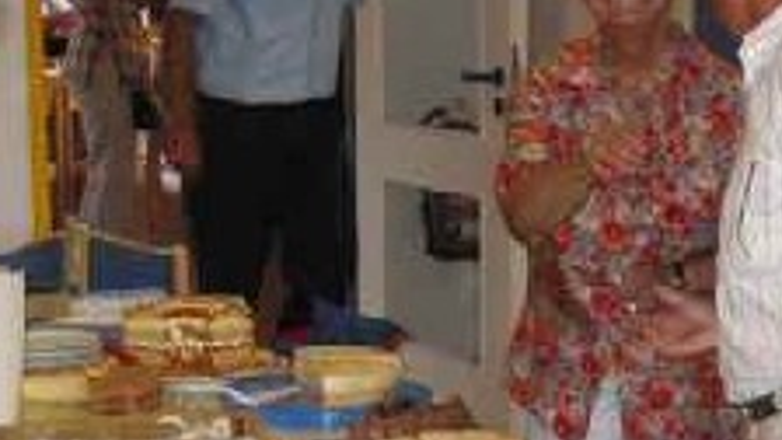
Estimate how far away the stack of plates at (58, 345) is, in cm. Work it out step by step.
Opposite edges: (23, 348), (102, 346)
Physical size ≈ 12.3 cm
Size in the image = sqrt((102 - 23)^2 + (348 - 346)^2) = 79 px
Focal length ≈ 2420 px
Distance from the camera = focal length * physical size / size in the image = 2420 * 12.3 / 79 = 376.8 cm
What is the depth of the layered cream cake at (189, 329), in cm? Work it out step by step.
Opposite edges: (121, 335), (257, 335)
Physical size ≈ 21.2 cm
Size in the image = 257 - 121 = 136 px
Distance from the camera = focal length * physical size / size in the image = 2420 * 21.2 / 136 = 377.2 cm
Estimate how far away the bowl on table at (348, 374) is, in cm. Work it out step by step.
Opposite edges: (293, 374), (402, 374)
Physical size ≈ 15.6 cm
Size in the image = 402 - 293 = 109 px
Distance from the camera = focal length * physical size / size in the image = 2420 * 15.6 / 109 = 346.3 cm
